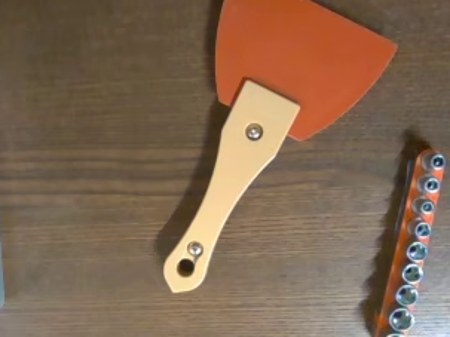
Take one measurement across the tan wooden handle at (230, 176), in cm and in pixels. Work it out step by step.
True size ≈ 12.9 cm
Opposite edges: (173, 292), (273, 92)
Size in pixels = √((273 − 173)² + (292 − 92)²) = 224 px
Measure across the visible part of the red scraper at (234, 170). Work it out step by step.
True size ≈ 18.3 cm
Opposite edges: (174, 292), (317, 5)
Size in pixels = √((317 − 174)² + (292 − 5)²) = 321 px
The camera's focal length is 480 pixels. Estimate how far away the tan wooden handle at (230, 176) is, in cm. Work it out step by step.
Depth = focal length × true size ÷ size in pixels = 480 × 12.9 ÷ 224 = 27.6 cm
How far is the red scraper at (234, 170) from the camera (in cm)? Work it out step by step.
Depth = focal length × true size ÷ size in pixels = 480 × 18.3 ÷ 321 = 27.4 cm
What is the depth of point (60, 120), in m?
0.297
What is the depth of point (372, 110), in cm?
28.2
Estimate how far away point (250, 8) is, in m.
0.268
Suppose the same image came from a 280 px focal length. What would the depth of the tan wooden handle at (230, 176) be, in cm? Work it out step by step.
Depth = focal length × true size ÷ size in pixels = 280 × 12.9 ÷ 224 = 16.1 cm
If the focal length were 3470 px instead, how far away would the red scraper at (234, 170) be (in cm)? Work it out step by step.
Depth = focal length × true size ÷ size in pixels = 3470 × 18.3 ÷ 321 = 197.8 cm
